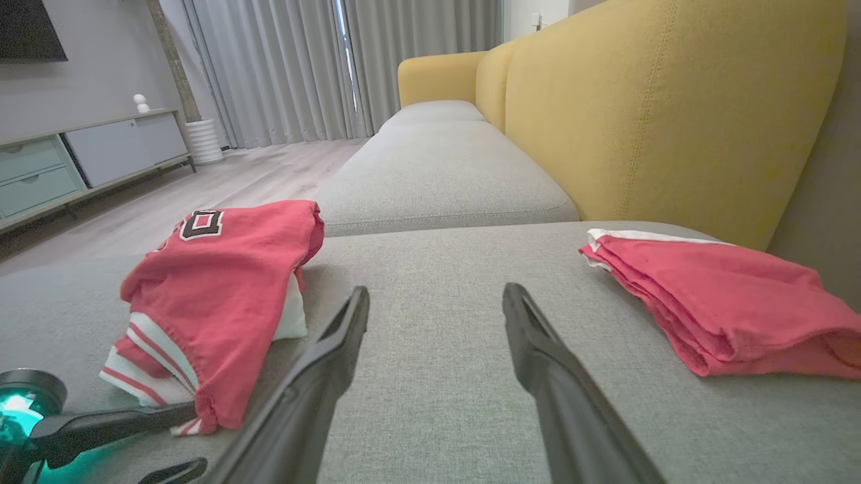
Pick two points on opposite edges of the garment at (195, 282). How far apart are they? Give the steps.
True span ~ 10.2 cm
Opposite edges: (150, 251), (274, 339)
Apparent span = sqrt((274 - 150)**2 + (339 - 251)**2) = 152 px
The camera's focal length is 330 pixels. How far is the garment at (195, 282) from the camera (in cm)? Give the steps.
Depth = focal length * true span / apparent span = 330 * 10.2 / 152 = 22.1 cm
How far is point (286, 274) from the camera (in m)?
0.237
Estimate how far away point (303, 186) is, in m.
2.077
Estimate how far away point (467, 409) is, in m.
0.199
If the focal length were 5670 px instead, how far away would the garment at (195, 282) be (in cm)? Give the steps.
Depth = focal length * true span / apparent span = 5670 * 10.2 / 152 = 380.5 cm
